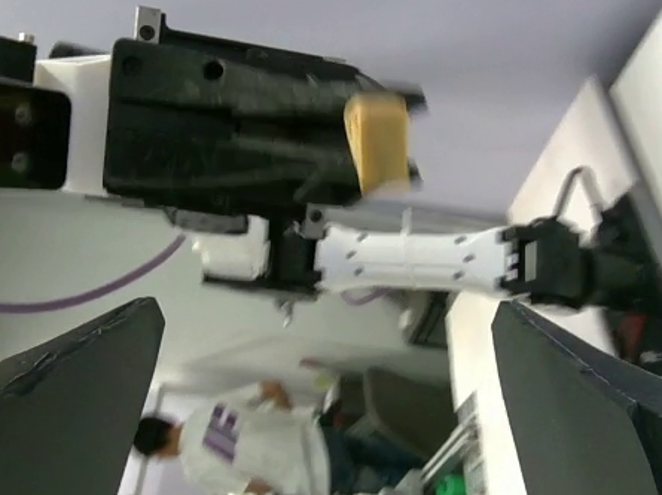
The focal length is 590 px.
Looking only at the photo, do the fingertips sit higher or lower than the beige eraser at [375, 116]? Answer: lower
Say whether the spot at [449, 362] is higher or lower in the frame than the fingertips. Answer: lower
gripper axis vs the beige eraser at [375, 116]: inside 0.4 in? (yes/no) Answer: no
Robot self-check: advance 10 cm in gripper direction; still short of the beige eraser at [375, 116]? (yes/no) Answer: no
